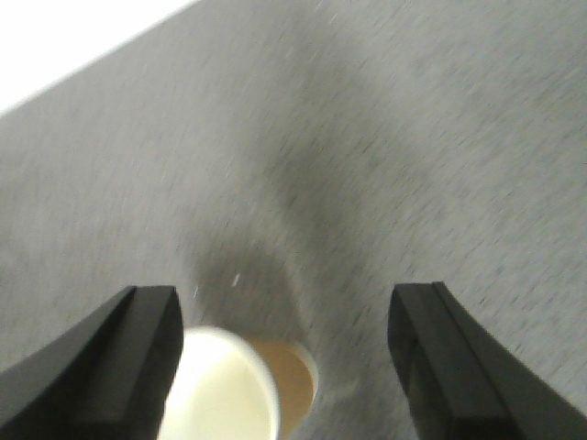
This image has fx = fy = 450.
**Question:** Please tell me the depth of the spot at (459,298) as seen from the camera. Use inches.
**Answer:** Roughly 13.0 inches

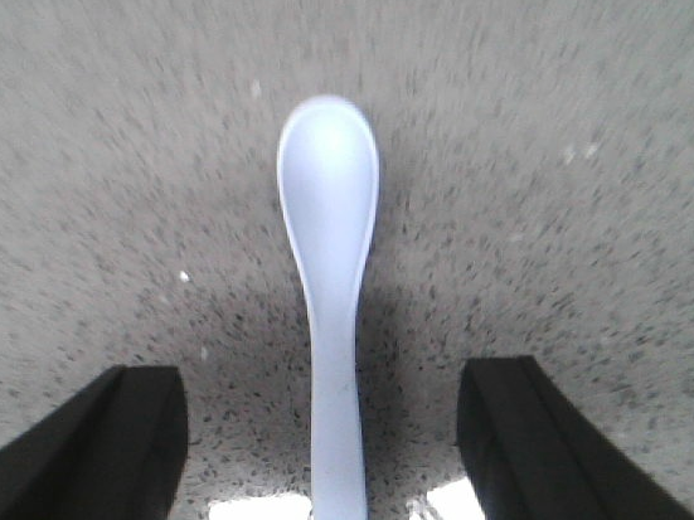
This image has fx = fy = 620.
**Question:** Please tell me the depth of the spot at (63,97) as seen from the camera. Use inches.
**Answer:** Roughly 10.1 inches

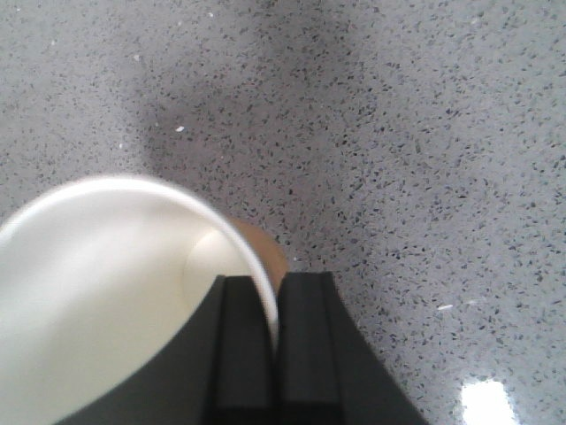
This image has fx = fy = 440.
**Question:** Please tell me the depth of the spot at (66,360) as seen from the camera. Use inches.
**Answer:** Roughly 5.5 inches

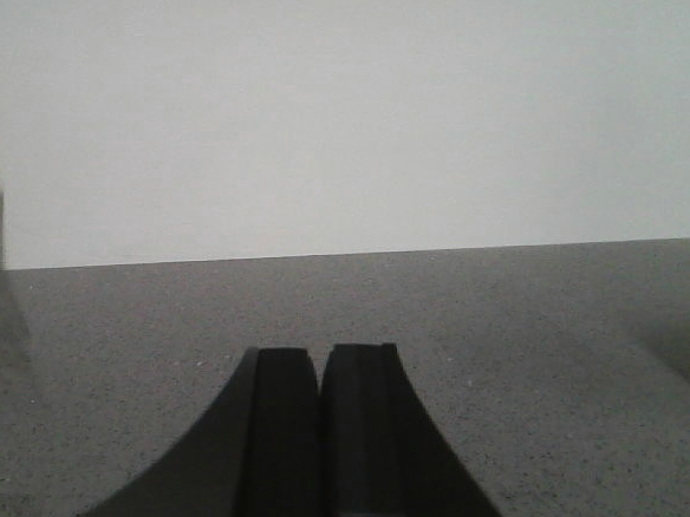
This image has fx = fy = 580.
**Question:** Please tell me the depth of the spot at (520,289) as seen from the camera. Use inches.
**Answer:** Roughly 22.8 inches

